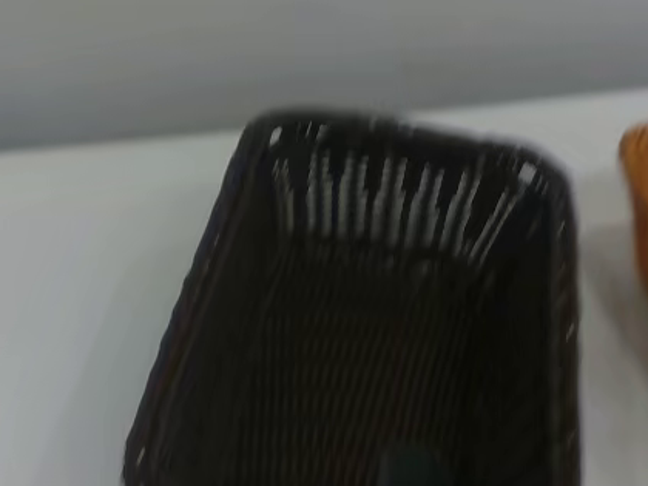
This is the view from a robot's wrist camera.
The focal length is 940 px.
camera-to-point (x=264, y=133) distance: 639 mm
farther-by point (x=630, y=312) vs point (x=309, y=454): 104 mm
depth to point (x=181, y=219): 718 mm
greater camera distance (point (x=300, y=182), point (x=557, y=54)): point (x=557, y=54)
